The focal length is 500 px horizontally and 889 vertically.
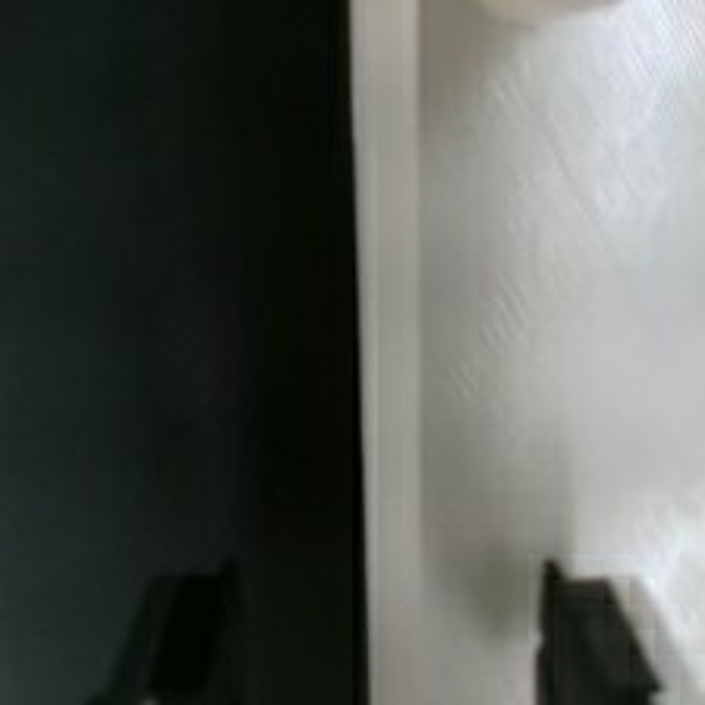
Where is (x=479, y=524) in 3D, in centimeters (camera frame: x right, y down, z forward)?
(2.5, 2.0, 10.0)

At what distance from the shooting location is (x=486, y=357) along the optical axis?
95 mm

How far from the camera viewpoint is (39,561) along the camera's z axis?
0.333 feet

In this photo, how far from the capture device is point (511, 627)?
10.4cm

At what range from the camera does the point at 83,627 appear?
0.342 ft

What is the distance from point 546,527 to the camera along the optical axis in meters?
0.101

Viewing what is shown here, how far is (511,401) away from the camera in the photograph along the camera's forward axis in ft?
0.317

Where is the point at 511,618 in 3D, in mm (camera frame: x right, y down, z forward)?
(32, 32, 104)

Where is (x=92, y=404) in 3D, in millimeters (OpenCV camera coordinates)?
(-51, 6, 97)

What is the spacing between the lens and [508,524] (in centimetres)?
10.0

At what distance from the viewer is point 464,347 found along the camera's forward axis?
0.095m

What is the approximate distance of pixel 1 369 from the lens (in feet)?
0.312
